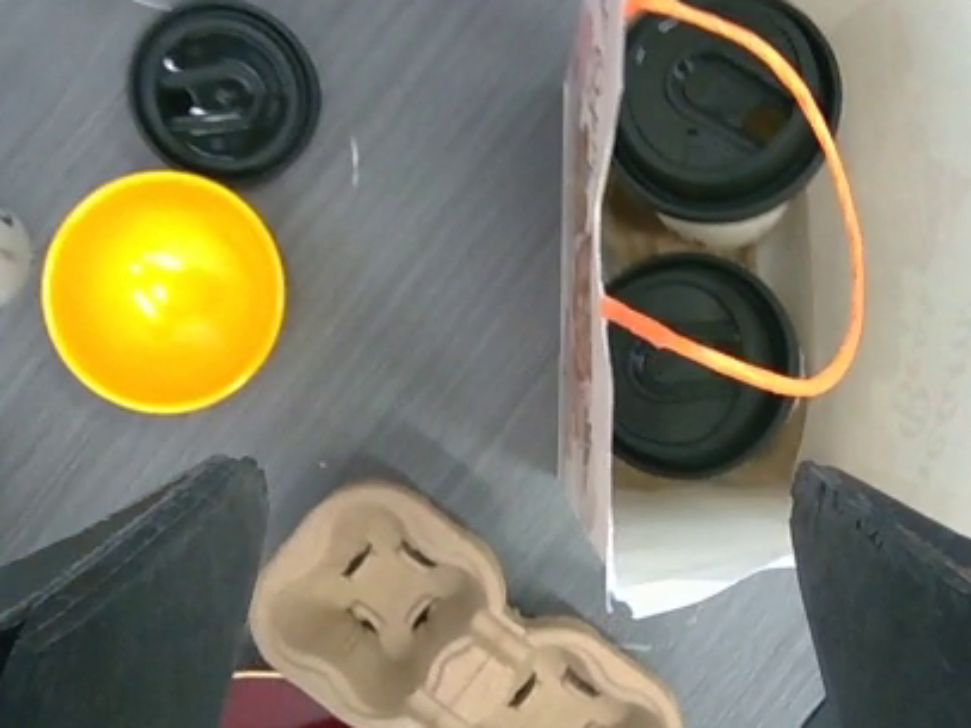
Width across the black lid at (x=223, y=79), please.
3 inches.
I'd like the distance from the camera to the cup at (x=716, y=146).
13 inches.
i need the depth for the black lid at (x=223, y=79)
17 inches.
